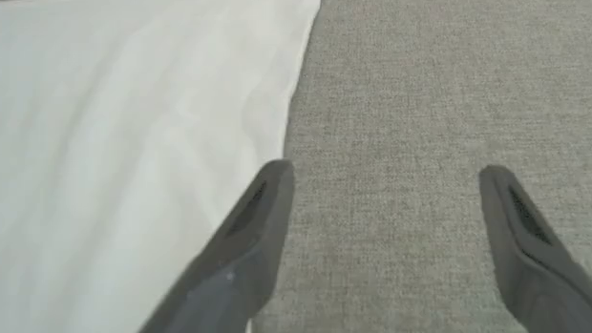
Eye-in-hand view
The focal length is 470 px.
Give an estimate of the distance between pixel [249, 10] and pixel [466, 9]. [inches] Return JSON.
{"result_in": 4.3}
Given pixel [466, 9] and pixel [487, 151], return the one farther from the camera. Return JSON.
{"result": "pixel [466, 9]"}
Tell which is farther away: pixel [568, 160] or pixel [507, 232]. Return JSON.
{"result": "pixel [568, 160]"}
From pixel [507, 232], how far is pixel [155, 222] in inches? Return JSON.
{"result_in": 4.2}
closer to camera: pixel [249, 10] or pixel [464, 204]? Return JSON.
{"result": "pixel [464, 204]"}
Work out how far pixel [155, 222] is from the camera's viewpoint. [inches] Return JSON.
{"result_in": 6.1}
